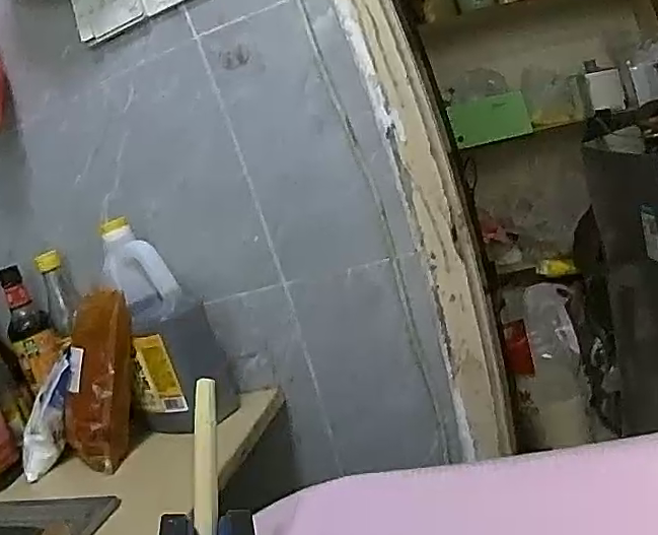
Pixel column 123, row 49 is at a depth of 674 mm.
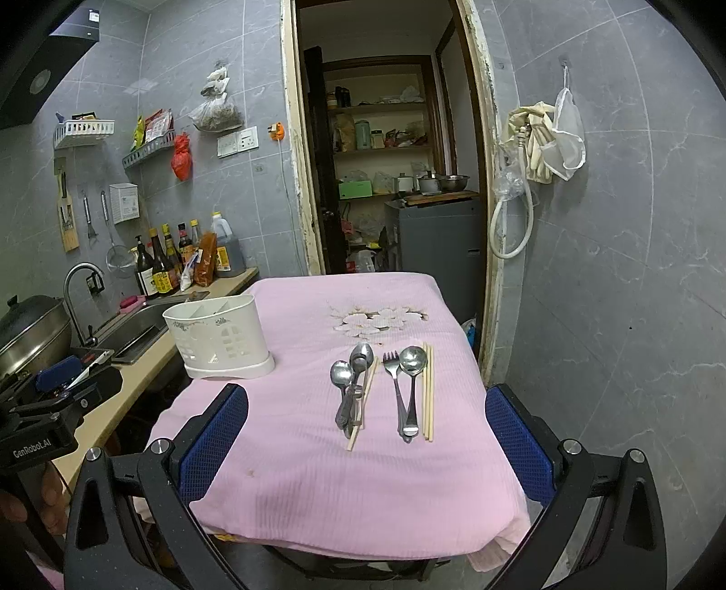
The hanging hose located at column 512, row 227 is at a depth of 918 mm.
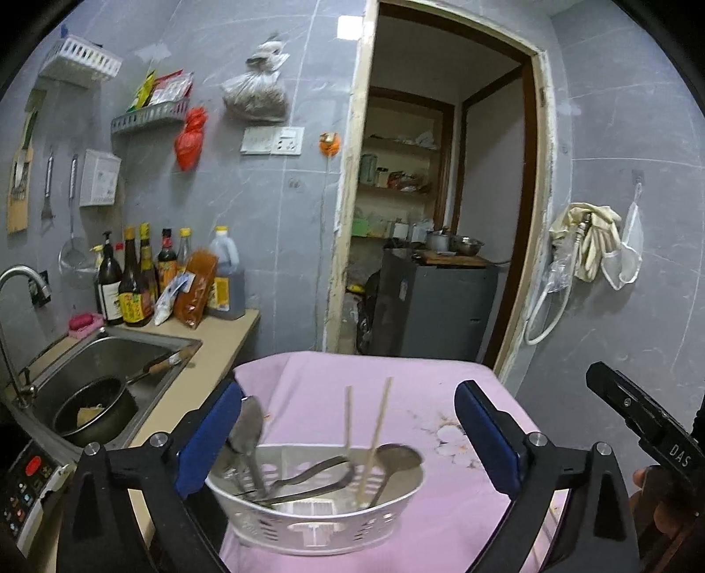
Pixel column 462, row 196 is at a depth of 1696 mm.
